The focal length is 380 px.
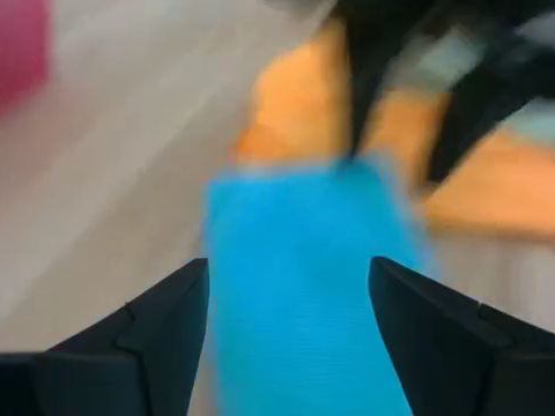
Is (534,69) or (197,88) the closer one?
(534,69)

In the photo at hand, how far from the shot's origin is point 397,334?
0.300 ft

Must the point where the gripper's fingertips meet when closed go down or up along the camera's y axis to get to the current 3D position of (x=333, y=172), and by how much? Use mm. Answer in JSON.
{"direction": "up", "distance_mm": 43}

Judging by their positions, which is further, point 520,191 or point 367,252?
point 520,191

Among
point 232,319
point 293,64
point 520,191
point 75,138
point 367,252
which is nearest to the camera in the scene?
point 232,319

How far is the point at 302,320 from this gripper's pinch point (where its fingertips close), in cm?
8.4

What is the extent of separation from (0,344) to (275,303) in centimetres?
12.7

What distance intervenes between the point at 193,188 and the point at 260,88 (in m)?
0.11

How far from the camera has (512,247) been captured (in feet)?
0.90

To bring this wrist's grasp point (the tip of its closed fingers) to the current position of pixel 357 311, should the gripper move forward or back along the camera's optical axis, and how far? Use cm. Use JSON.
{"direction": "forward", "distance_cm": 8.4}

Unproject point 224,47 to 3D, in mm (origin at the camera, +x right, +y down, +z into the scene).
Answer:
(-49, -147, 341)

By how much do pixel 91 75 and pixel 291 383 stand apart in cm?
25.7

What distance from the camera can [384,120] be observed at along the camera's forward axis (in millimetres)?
297

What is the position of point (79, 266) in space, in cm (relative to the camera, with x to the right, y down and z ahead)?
(-10.3, 3.0, 18.8)

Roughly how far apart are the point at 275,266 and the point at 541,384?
151mm

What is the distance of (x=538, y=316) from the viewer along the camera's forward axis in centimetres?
24.2

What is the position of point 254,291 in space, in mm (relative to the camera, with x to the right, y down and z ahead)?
(-12, 43, 190)

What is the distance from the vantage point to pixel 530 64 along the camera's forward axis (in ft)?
0.63

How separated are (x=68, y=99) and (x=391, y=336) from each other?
26.3cm

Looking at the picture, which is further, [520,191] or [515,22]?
[520,191]

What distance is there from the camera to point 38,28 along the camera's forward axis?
0.787ft

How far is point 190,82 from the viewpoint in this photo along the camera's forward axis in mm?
300

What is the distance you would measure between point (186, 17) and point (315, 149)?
209mm

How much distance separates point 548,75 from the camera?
194mm

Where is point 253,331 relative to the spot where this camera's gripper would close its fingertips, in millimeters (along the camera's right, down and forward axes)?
(-16, 40, 70)

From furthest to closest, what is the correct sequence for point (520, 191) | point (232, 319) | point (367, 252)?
point (520, 191) > point (367, 252) > point (232, 319)

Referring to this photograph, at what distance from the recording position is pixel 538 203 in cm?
29.0
